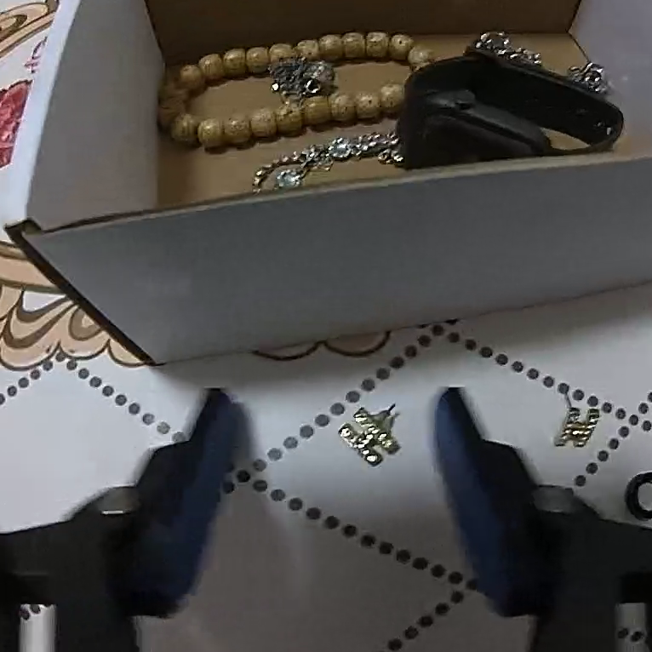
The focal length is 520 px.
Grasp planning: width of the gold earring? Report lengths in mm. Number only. 14
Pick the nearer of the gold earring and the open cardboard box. open cardboard box
